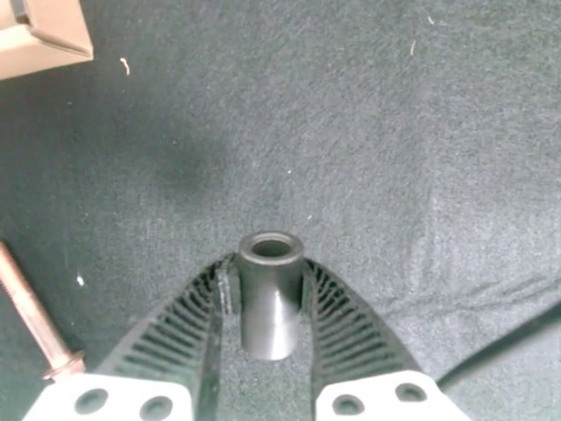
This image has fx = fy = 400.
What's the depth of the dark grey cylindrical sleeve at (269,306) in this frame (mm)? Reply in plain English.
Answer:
Looks like 118 mm.
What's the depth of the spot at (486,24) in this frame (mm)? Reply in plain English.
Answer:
Looks like 172 mm.
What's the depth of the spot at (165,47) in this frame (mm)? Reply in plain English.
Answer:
Looks like 183 mm.
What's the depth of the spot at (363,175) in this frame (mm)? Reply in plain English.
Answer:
Looks like 187 mm.
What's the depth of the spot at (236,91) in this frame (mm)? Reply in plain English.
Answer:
Looks like 184 mm.
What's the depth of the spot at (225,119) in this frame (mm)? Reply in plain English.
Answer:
Looks like 187 mm.
